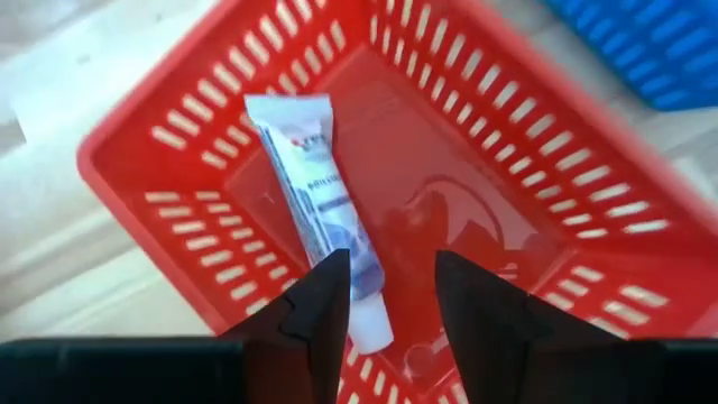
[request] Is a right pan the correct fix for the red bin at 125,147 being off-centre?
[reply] No
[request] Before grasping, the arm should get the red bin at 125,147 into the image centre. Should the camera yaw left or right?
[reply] Left
